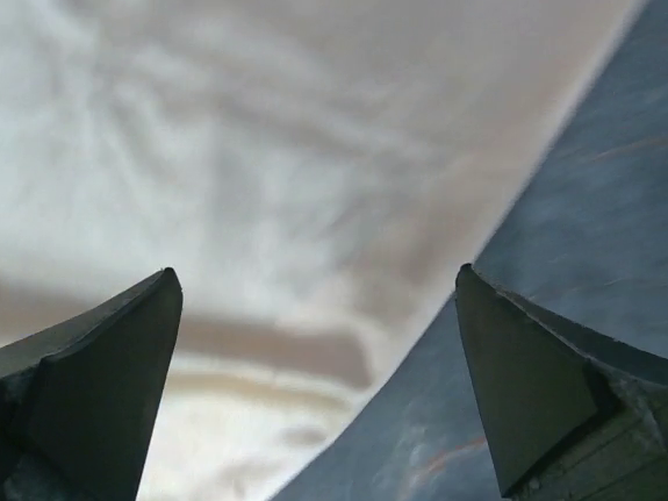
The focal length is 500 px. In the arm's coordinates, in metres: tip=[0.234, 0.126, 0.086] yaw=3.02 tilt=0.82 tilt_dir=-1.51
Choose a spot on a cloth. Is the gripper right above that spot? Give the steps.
Cloth: pixel (261, 116)
Where the gripper would land: (352, 245)
Gap right in the image ≈ -0.041 m
Gap up in the image ≈ 0.058 m
Image right, in the arm's axes = (cos(yaw), sin(yaw)) = (cos(3.02), sin(3.02)) = (-0.993, 0.121)
Image up, in the arm's axes = (-sin(yaw), cos(yaw)) = (-0.121, -0.993)
Move = gap right · image right + gap up · image up = -0.041 · (-0.993, 0.121) + 0.058 · (-0.121, -0.993) = (0.034, -0.063) m
Goal = tip + move = (0.234, 0.126) + (0.034, -0.063) = (0.268, 0.063) m
Length of the move = √(0.034² + (-0.063)²) = 0.072 m
Lined up (within 0.02 m)? 0.072 ≥ 0.02, so no
